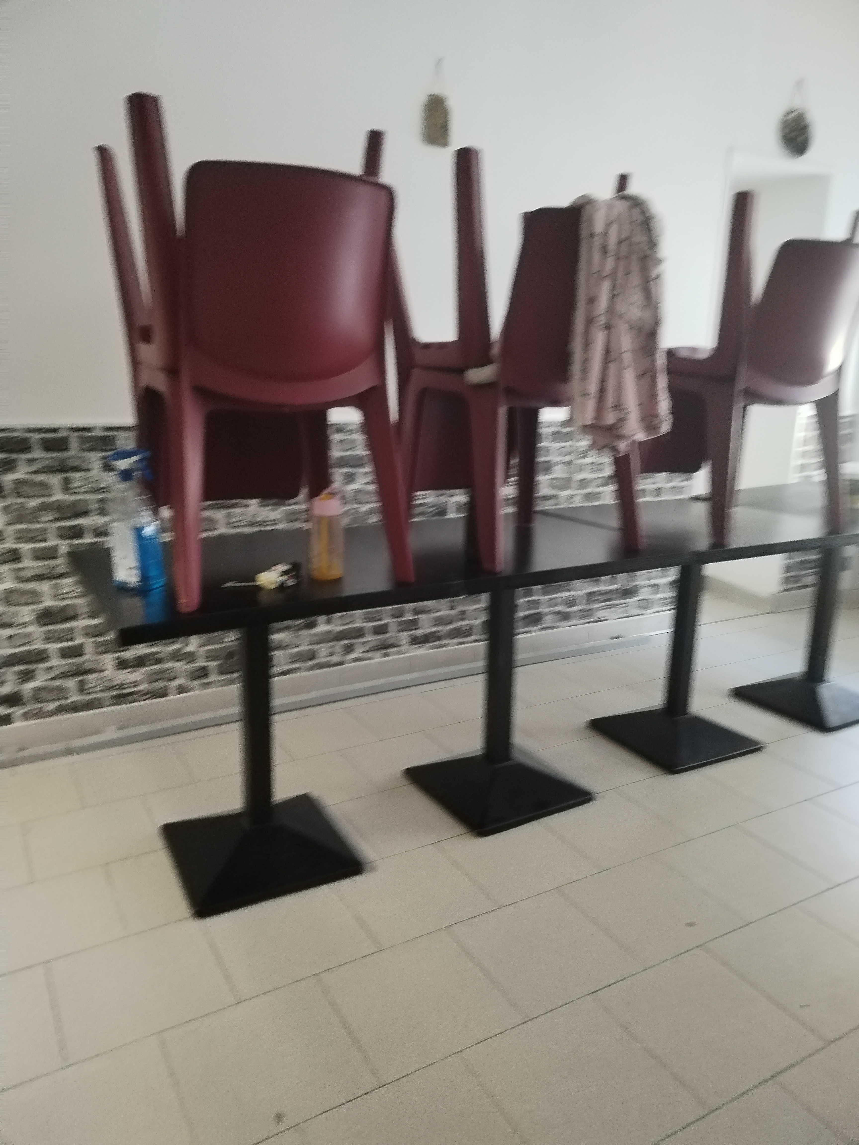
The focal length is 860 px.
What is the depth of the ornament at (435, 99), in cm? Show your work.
Edges: (438, 59), (437, 146)
Physical size: about 29.3 cm
Size in pixels = sqrt((438 - 437)^2 + (146 - 59)^2) = 87 px
Distance = focal length * physical size / size in pixels = 860 * 29.3 / 87 = 289.6 cm
